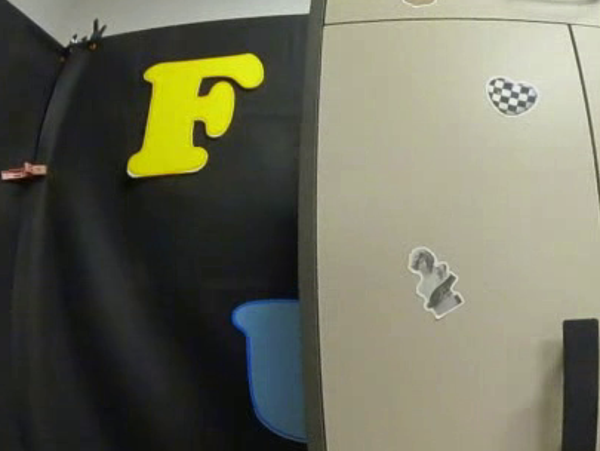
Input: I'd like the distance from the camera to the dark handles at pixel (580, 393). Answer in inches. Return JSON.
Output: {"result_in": 12.3}
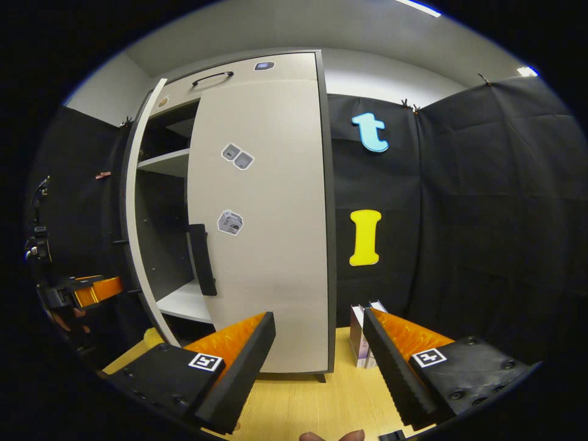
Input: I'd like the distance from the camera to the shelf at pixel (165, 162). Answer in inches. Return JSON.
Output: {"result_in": 15.7}
